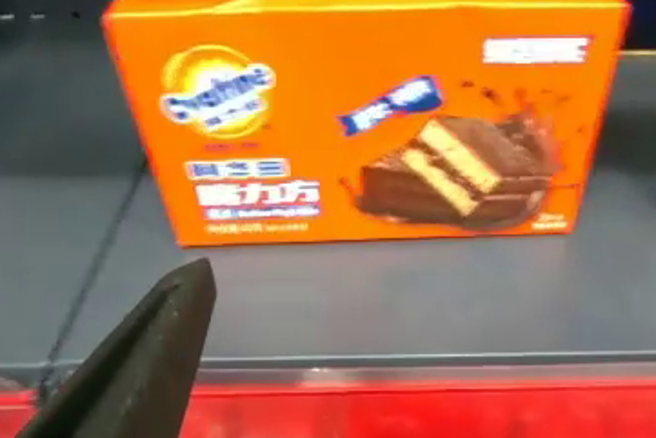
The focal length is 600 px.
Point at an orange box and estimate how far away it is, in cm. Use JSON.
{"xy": [369, 99], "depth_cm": 21.5}
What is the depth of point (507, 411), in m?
0.219
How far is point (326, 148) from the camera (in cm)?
23.0
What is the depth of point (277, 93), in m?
0.212
